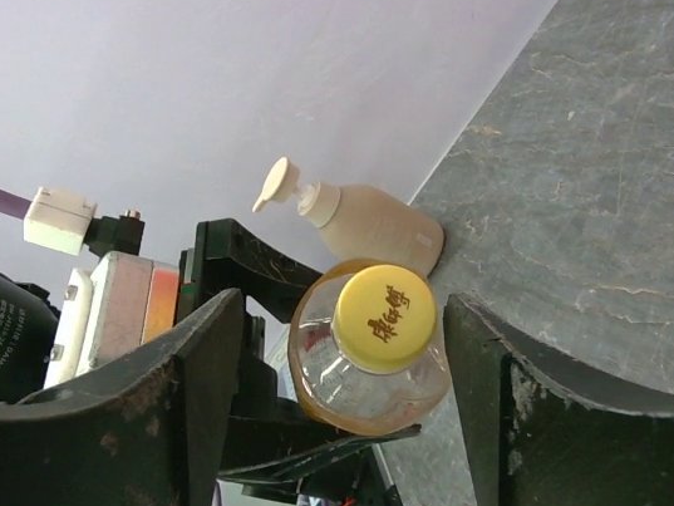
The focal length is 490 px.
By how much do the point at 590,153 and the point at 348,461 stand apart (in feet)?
1.240

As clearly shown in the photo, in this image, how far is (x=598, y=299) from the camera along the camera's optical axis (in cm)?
37.1

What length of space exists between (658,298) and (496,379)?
0.303 m

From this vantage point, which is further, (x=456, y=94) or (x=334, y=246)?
(x=456, y=94)

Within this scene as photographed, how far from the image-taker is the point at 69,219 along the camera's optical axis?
16.4 centimetres

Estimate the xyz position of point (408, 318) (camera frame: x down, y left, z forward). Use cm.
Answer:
(1.9, -2.1, 14.2)

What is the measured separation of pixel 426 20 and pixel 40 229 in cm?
57.7

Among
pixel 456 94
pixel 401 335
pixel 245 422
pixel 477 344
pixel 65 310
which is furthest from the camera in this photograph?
pixel 456 94

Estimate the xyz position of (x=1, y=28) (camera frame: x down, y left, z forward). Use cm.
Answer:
(-24.2, 36.1, 52.9)

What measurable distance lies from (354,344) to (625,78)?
432 mm

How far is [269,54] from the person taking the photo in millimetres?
598

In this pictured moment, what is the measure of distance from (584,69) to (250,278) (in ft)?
1.402

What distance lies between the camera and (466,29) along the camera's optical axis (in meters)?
0.630

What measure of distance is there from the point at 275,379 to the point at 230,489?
55.5 centimetres

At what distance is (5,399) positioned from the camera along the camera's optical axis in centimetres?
20.9

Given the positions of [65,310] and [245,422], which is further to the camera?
[245,422]

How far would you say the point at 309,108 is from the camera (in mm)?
640

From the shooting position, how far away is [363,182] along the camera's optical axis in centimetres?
70.6

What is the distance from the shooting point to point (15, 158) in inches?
23.46

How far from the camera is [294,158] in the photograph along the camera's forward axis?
0.670 meters

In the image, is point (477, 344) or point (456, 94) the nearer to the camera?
point (477, 344)

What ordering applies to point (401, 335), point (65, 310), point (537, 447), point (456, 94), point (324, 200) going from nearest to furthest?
point (537, 447) → point (401, 335) → point (65, 310) → point (324, 200) → point (456, 94)

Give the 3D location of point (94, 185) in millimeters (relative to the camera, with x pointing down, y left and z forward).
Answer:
(-87, 310, 633)
